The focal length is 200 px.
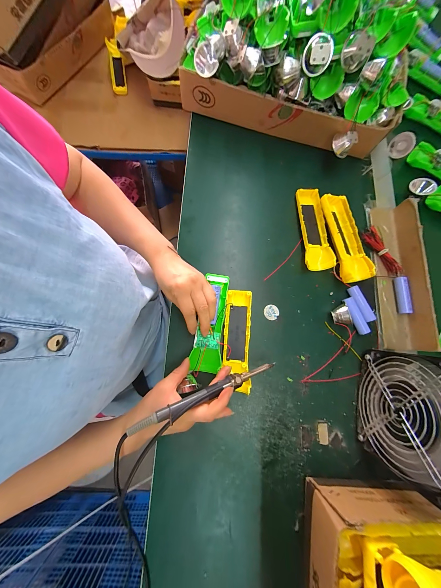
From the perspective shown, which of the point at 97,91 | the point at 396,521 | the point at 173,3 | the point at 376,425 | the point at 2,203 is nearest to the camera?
the point at 2,203

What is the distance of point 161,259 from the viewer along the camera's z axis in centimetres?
30.0

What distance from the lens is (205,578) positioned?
27.4 cm

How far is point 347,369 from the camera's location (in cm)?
33.9

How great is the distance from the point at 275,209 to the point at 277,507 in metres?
0.500

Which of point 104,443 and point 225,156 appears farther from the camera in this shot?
point 225,156

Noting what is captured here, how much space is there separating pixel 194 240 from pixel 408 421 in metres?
0.402

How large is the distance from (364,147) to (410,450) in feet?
1.673

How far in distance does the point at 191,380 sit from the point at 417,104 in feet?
2.454

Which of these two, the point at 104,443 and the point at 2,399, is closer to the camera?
the point at 2,399

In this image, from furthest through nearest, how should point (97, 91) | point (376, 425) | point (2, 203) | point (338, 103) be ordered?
point (97, 91), point (338, 103), point (376, 425), point (2, 203)

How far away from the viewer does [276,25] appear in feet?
1.000

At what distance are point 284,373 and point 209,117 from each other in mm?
543

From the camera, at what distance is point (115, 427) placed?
0.258 meters

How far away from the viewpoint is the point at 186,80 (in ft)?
1.249

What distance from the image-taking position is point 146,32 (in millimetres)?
577

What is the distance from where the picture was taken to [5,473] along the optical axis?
0.510 ft

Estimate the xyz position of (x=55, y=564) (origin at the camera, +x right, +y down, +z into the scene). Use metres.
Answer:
(-0.503, 0.825, 0.606)

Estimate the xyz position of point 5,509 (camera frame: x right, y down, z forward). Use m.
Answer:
(-0.247, 0.249, 0.229)

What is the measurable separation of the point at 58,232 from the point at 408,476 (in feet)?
1.451

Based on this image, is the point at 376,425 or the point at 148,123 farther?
the point at 148,123

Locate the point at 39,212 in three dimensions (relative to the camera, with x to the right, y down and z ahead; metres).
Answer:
(-0.139, -0.063, 0.152)

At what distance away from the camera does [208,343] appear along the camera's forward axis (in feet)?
1.033
